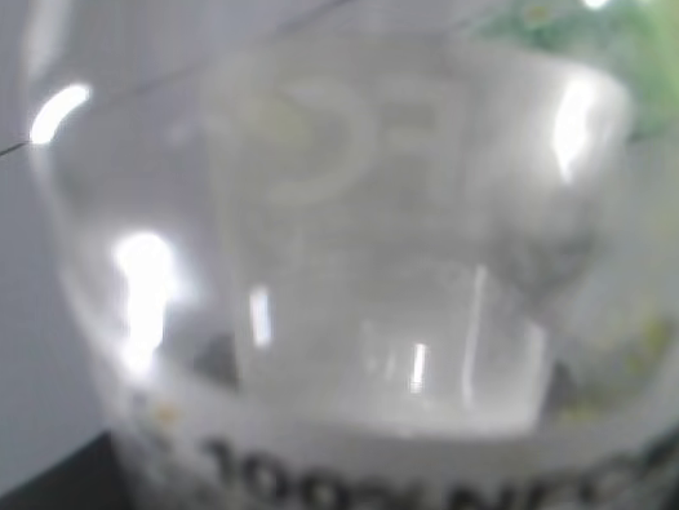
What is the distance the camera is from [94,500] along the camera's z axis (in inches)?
2.79

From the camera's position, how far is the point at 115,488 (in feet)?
0.241

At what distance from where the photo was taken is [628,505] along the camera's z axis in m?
0.069

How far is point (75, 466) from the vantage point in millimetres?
79

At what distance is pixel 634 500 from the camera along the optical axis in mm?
70

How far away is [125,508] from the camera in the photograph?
70 mm
